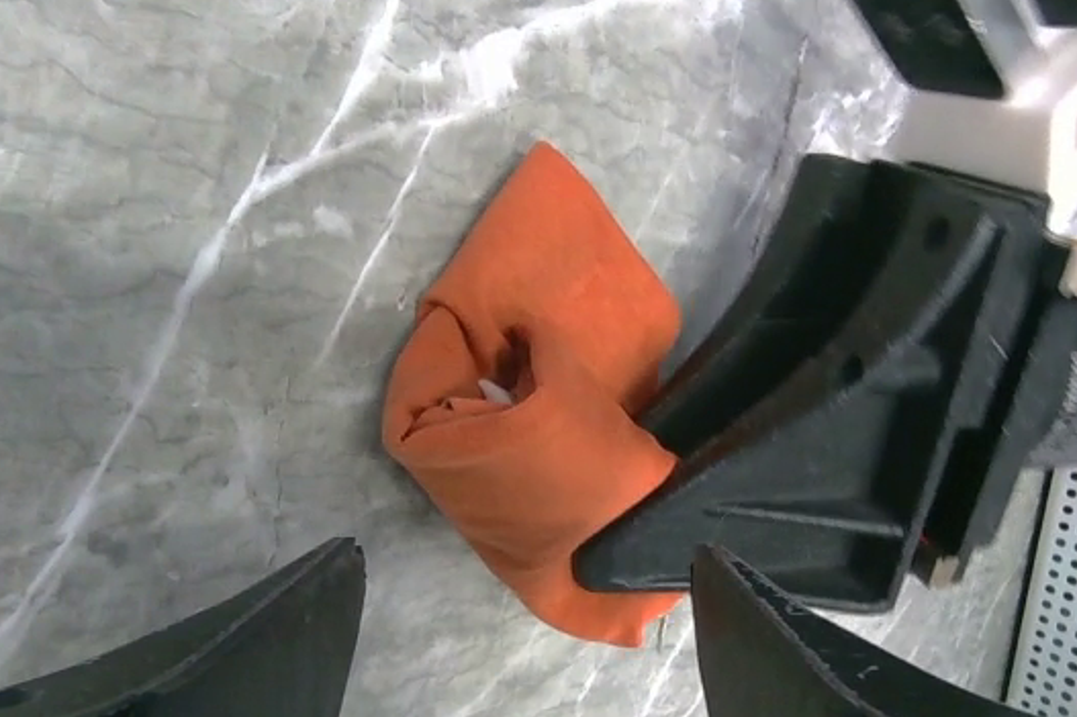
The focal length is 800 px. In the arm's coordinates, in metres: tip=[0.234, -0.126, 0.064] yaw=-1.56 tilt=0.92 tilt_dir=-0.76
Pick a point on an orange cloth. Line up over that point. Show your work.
Orange cloth: pixel (548, 307)
Spot straight below the gripper: (373, 491)
Offset right in the picture ≈ 0.042 m
Offset up in the picture ≈ 0.042 m
Picture right, in the arm's axes = (cos(yaw), sin(yaw)) = (cos(-1.56), sin(-1.56)) = (0.011, -1.000)
Picture up, in the arm's axes = (-sin(yaw), cos(yaw)) = (1.000, 0.011)
Move = offset right × picture right + offset up × picture up = 0.042 × (0.011, -1.000) + 0.042 × (1.000, 0.011) = (0.042, -0.042) m
New position = tip + move = (0.234, -0.126) + (0.042, -0.042) = (0.276, -0.168) m
Length of the move = √(0.042² + (-0.042)²) = 0.059 m
Already lined up (within 0.02 m)? 0.059 ≥ 0.02, so no
